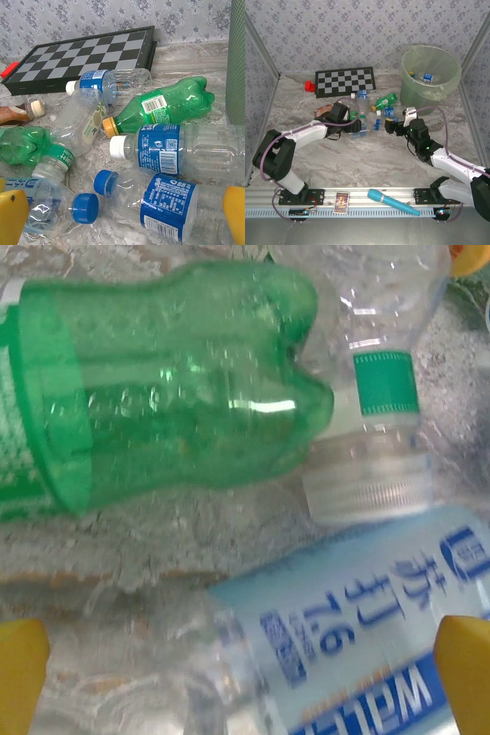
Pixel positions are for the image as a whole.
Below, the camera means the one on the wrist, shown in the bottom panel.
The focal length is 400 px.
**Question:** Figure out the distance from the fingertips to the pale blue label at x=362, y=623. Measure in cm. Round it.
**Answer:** Estimated at 3 centimetres.

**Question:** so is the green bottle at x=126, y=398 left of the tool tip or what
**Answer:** Yes.

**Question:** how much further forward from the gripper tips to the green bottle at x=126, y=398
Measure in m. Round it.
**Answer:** Approx. 0.02 metres.

